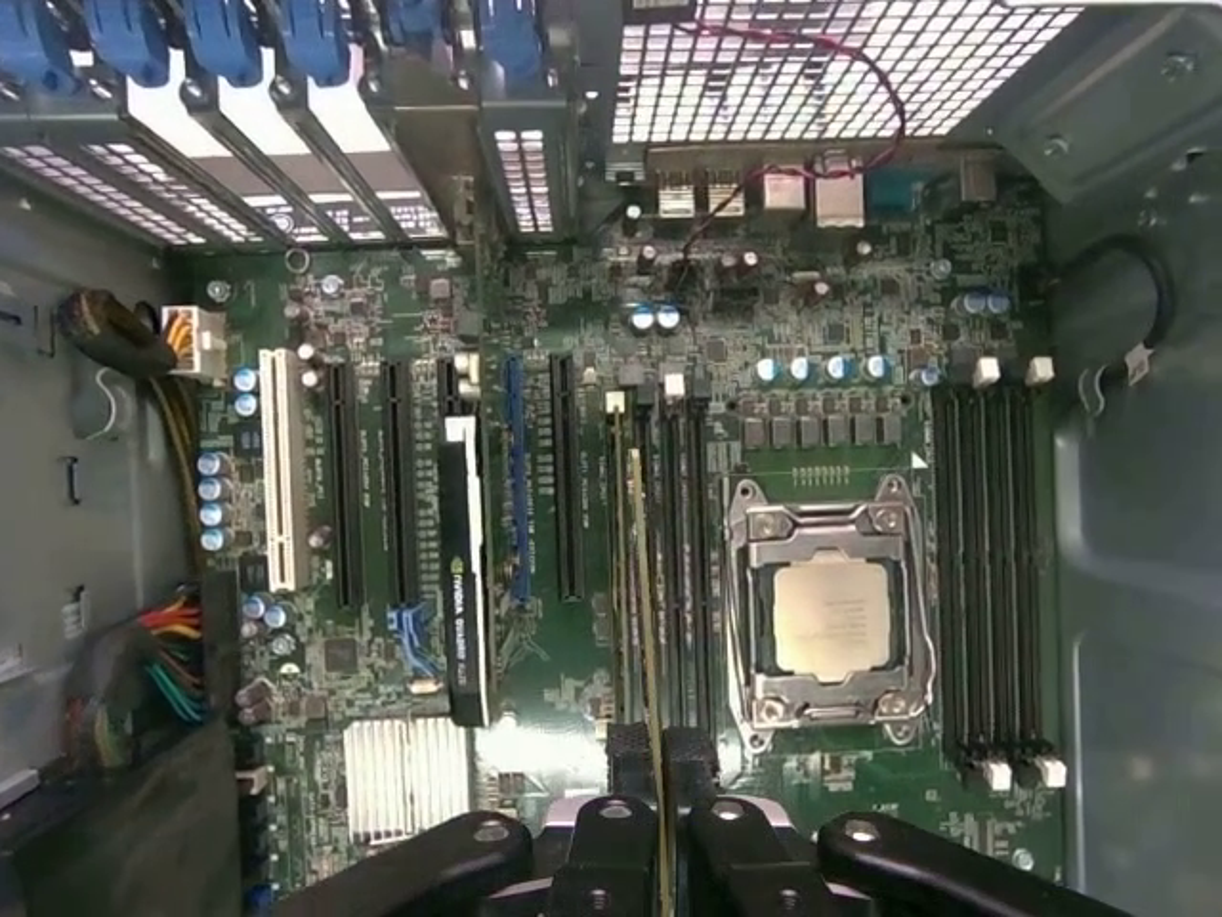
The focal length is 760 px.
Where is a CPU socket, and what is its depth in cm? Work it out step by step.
Position in the image: (829, 644)
Edge pixels: (820, 505), (834, 725)
Size in pixels = √((834 - 820)² + (725 - 505)²) = 220 px
True size ≈ 8.3 cm
Depth = focal length × true size / size in pixels = 760 × 8.3 / 220 = 28.7 cm
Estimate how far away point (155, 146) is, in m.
0.188
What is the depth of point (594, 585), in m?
0.284
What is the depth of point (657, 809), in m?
0.129
